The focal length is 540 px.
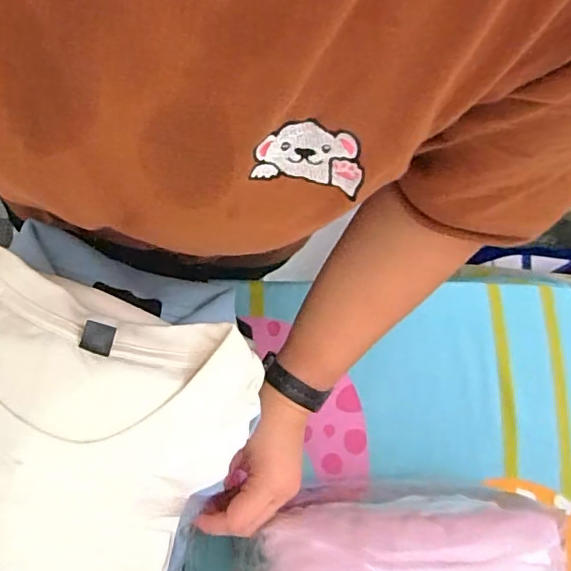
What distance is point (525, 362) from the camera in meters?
0.634

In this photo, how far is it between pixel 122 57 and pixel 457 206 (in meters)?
0.219

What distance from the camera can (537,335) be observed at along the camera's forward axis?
637 mm

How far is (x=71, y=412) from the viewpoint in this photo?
29.6 cm

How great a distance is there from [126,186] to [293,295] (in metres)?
0.308

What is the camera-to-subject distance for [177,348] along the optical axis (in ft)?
1.109

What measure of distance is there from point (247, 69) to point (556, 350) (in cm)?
54.3

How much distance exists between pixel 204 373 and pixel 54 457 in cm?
10.0

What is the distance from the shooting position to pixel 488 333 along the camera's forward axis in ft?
2.043

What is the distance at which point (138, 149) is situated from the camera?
0.252m

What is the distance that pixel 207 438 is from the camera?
1.088 ft

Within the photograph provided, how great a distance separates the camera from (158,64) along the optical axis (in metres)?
0.205

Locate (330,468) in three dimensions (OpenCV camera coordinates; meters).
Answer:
(0.037, 0.181, 0.568)

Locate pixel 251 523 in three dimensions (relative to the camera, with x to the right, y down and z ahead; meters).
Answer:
(-0.029, 0.167, 0.395)

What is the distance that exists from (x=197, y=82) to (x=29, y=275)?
0.611ft

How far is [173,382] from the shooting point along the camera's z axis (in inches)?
12.81

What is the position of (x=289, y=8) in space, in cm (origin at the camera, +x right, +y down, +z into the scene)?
(0.0, -9.3, 17.7)

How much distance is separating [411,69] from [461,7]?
26 millimetres
